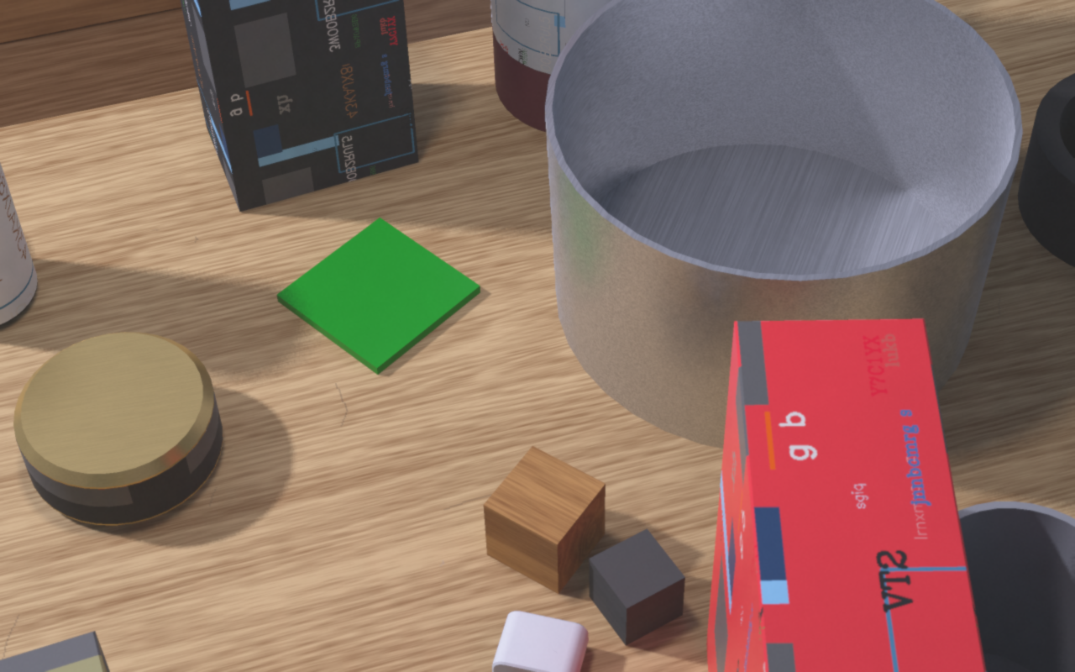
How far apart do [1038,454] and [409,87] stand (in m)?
0.34

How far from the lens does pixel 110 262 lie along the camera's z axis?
2.997 ft

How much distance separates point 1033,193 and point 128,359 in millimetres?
424

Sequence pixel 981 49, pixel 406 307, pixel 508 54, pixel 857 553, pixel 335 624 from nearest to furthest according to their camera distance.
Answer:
pixel 857 553
pixel 335 624
pixel 981 49
pixel 406 307
pixel 508 54

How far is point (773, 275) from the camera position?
743 mm

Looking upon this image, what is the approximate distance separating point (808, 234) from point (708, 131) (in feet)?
0.25

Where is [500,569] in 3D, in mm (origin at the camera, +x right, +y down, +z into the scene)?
(-15, 97, 794)

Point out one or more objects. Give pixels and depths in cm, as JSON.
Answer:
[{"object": "can", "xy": [118, 427], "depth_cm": 80.3}, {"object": "tile", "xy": [379, 295], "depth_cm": 88.9}]

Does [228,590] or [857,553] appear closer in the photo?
[857,553]

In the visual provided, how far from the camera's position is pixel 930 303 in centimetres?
78.0

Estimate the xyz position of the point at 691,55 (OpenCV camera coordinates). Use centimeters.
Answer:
(7.3, -13.2, 90.4)

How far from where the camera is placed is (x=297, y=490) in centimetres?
82.3

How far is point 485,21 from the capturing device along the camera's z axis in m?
2.27

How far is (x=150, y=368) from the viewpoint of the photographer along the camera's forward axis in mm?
824

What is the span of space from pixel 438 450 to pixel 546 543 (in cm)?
9.2

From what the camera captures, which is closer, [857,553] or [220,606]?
[857,553]

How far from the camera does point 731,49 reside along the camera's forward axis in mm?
906

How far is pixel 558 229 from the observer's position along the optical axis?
828 mm
